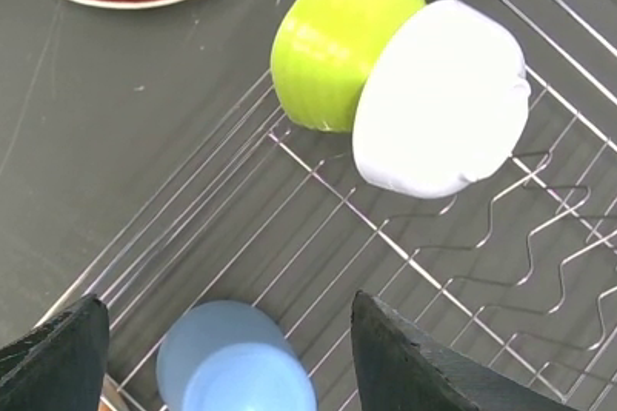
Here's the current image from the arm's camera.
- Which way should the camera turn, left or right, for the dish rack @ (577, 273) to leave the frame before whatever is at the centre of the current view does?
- Left
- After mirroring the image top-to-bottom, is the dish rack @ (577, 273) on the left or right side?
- Right
